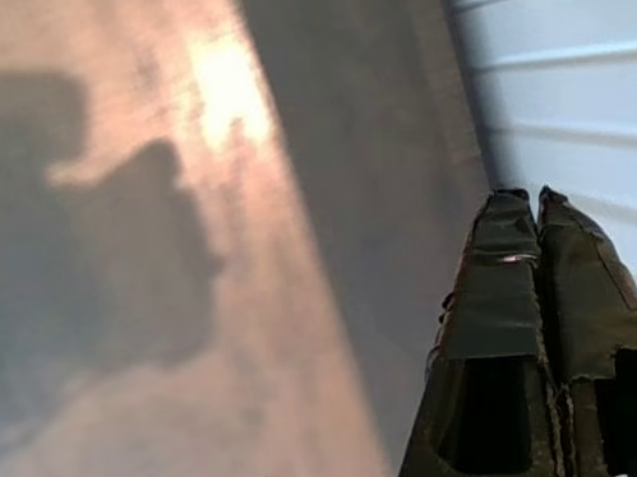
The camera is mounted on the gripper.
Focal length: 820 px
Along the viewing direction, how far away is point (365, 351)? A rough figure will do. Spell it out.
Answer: Five hundred seventy-four millimetres.
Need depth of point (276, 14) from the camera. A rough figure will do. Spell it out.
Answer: Five hundred twenty-nine millimetres.
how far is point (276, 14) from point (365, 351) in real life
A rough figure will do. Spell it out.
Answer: Two hundred thirty-one millimetres.
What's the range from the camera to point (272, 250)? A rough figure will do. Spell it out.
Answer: Five hundred fifty-four millimetres.
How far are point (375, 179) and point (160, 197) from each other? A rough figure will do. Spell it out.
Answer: One hundred thirty-eight millimetres.
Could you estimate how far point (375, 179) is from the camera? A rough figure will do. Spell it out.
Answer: Five hundred fifty-five millimetres.
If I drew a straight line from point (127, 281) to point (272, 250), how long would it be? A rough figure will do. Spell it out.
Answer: Ninety-two millimetres.
